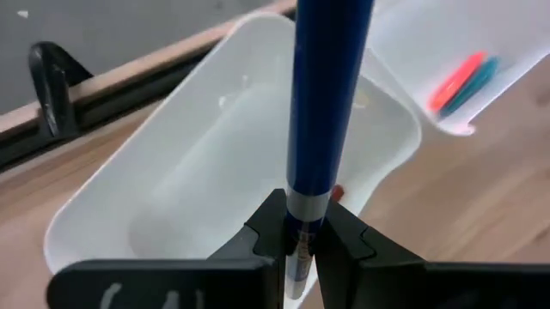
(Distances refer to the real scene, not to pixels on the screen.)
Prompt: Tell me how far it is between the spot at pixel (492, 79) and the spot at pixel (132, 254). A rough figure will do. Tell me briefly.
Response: About 14 in.

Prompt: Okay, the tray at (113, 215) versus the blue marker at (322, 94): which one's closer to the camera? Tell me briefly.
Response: It's the blue marker.

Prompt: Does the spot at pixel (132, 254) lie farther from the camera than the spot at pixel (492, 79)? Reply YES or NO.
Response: NO

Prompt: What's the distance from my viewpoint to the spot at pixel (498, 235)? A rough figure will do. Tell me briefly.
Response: Looks like 10 in.

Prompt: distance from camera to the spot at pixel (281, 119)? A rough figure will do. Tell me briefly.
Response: Approximately 10 in.

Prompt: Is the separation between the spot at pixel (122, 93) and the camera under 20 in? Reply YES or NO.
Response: YES

